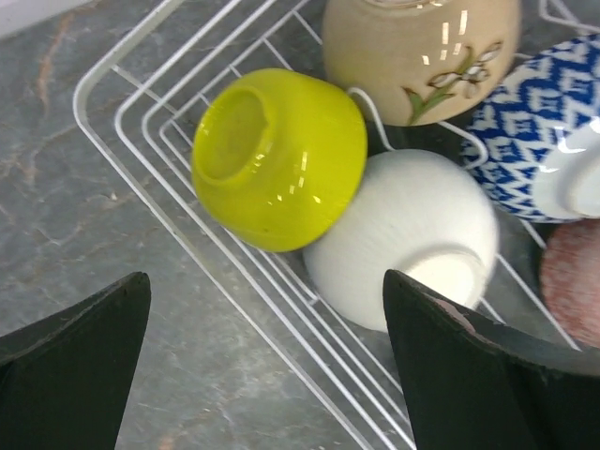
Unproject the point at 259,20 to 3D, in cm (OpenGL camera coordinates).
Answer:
(-3.2, 15.9, -31.2)

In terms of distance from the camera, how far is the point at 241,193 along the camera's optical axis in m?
0.21

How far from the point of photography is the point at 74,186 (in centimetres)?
32.1

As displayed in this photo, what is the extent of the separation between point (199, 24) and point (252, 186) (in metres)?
0.18

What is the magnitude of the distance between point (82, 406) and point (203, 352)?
25.4 centimetres

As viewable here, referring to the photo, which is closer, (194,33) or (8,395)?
(8,395)

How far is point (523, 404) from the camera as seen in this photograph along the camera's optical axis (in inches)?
2.70

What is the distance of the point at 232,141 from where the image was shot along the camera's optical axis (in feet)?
0.73

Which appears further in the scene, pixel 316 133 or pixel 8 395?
pixel 316 133

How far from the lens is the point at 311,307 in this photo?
332 mm

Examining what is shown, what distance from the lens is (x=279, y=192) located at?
209mm

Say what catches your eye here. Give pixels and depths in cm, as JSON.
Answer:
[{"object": "blue-and-white bowl", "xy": [560, 131], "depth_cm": 21.7}, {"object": "lime-green bowl", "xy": [278, 155], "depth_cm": 20.4}, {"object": "beige bowl", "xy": [419, 52], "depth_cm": 21.1}, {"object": "pink-red bowl", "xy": [597, 291], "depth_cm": 27.2}, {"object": "white bowl", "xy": [410, 234], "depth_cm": 21.1}]

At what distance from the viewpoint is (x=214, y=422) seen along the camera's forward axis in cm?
34.0

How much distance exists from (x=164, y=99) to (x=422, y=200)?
216mm

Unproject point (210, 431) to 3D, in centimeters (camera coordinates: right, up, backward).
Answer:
(-7.7, -17.7, -34.1)

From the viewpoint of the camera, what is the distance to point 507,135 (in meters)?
0.23

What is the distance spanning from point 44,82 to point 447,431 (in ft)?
1.20

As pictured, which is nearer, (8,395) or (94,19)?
(8,395)
